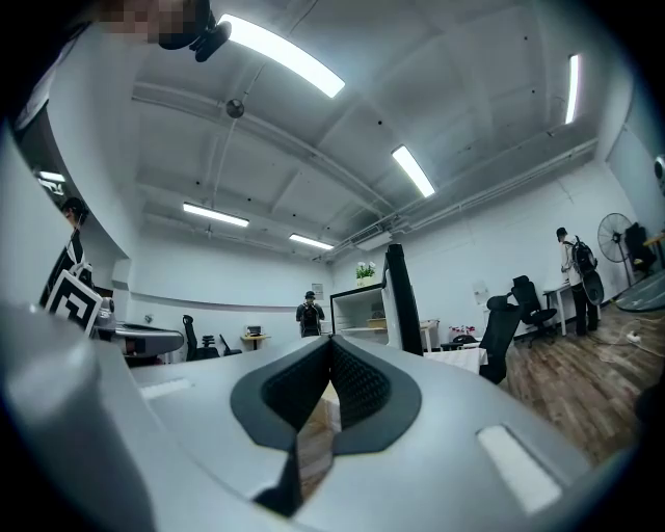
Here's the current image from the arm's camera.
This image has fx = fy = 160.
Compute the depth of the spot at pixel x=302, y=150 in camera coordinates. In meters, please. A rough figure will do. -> 2.2 meters
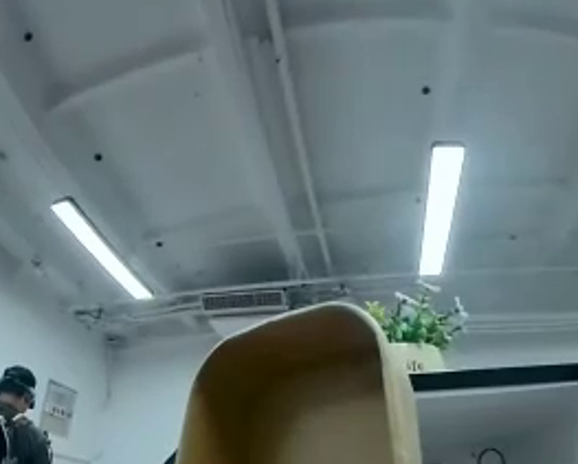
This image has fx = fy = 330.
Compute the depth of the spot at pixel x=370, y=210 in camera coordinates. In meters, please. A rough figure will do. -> 3.2 meters
